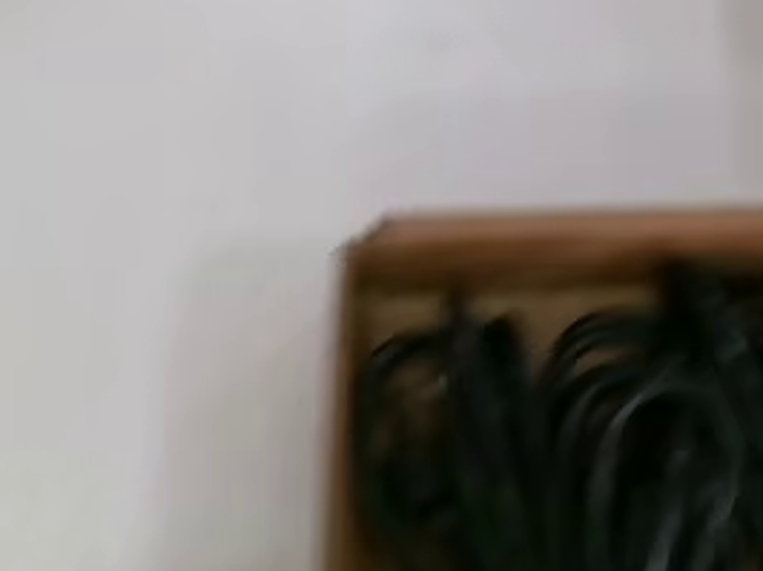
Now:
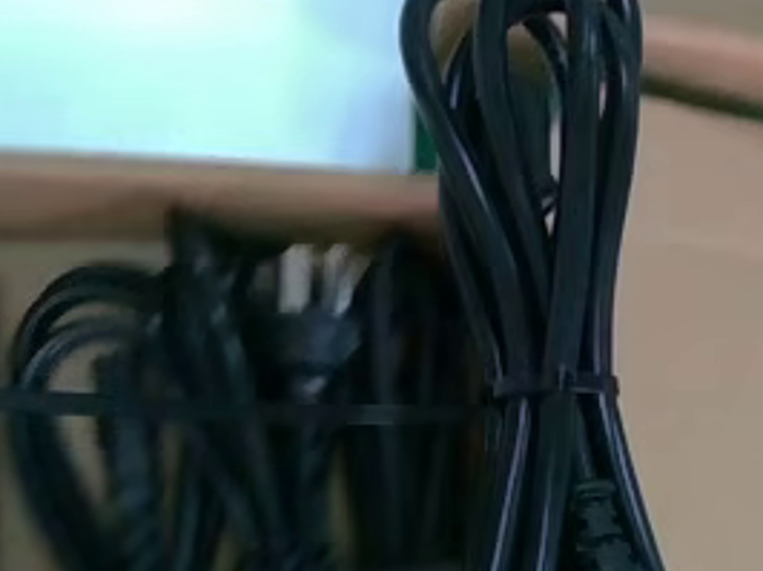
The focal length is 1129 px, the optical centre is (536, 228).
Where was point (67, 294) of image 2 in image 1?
[589, 339]
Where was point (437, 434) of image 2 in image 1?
out of view
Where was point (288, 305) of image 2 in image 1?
out of view
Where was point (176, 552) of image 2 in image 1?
out of view
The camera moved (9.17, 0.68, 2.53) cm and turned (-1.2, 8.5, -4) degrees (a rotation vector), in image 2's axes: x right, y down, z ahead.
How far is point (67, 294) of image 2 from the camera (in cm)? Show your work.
Same point in image 1: (589, 339)
Lens distortion: small
Without the rotation = (589, 339) rotated by (1.2, -8.5, 4) degrees = (414, 313)
Shift in x = 414 − 67 = 347 px
Pixels from centre = 414 − 536 = -122 px
Depth = (focal length × move right − pixels from centre × move ahead) ÷ shift = (1129 × 9.17 − (-122) × 2.53) ÷ 347 = (10352.93 − (-308.66)) ÷ 347 = 10661.59 ÷ 347 = 30.7 cm
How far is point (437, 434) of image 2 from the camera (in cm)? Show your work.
Same point in image 1: out of view, so can't triangulate
Estimated depth ≈ 31.3 cm
